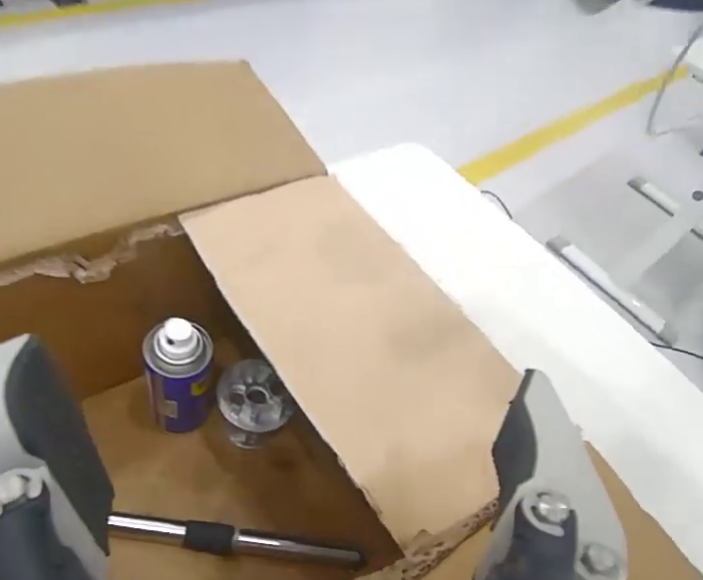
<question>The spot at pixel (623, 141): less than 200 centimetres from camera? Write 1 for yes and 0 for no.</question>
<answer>0</answer>
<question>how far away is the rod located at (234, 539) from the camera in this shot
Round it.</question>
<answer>29 centimetres</answer>
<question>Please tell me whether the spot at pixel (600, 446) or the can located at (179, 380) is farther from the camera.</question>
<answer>The spot at pixel (600, 446)</answer>
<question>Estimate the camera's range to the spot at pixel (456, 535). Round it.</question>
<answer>21 centimetres</answer>
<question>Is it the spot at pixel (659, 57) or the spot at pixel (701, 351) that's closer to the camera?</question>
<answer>The spot at pixel (701, 351)</answer>
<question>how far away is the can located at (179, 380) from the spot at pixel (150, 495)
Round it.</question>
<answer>10 centimetres</answer>
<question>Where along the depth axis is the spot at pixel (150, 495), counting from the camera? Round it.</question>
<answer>31 centimetres</answer>
